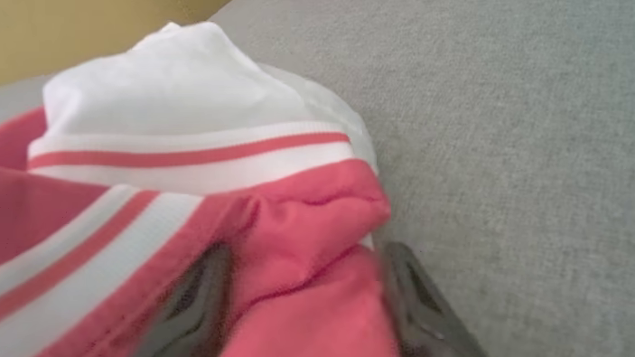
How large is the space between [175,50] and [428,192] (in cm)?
8.5

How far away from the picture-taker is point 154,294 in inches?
3.26

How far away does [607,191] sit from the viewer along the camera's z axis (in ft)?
0.393

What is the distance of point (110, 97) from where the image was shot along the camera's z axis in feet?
0.351

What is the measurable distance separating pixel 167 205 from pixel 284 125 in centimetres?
3.8

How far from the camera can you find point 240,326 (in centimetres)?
8.3

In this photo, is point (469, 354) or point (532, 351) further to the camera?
point (532, 351)

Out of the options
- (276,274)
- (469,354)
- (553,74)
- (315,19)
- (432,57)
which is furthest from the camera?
(315,19)

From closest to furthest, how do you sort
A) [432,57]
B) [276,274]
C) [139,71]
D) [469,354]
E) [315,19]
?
[469,354] < [276,274] < [139,71] < [432,57] < [315,19]

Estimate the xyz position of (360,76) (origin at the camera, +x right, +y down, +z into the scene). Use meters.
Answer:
(0.020, -0.047, 0.211)

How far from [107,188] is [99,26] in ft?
2.325

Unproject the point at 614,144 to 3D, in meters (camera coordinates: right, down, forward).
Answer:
(0.087, -0.010, 0.132)

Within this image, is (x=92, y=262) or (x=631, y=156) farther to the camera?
(x=631, y=156)

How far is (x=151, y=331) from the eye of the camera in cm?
7.3

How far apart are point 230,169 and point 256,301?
1.36 inches

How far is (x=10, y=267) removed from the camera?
0.248 feet

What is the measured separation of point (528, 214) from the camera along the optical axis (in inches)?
4.76

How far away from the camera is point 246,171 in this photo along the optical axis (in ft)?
0.356

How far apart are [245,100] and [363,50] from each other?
0.131m

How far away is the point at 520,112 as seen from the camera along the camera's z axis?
15.4cm

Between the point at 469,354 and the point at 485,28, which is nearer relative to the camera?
the point at 469,354

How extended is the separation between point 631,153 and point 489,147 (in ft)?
0.127

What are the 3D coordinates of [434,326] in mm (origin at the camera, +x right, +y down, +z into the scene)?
(21, 27, 78)
